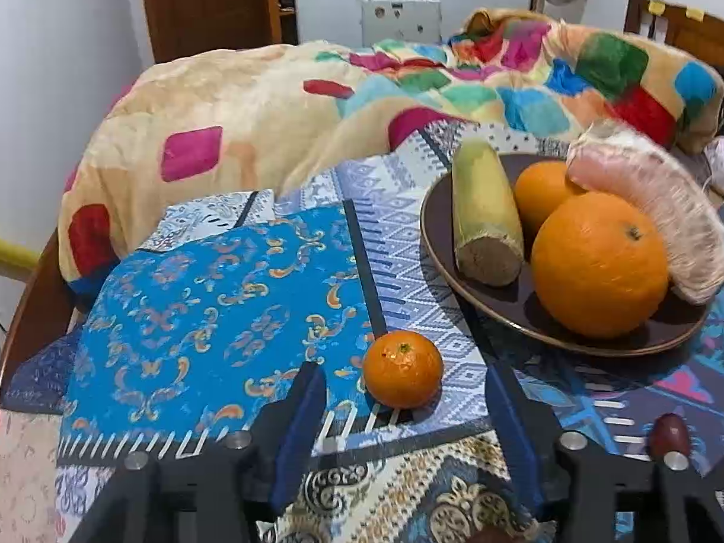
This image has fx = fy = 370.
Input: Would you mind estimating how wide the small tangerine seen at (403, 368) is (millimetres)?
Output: 33 millimetres
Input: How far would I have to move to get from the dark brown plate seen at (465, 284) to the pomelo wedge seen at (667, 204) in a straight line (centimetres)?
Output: 11.5 centimetres
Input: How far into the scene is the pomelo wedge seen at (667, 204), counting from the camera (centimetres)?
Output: 14.9 centimetres
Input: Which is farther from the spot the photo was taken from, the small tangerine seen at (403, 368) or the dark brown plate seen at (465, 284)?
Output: The dark brown plate
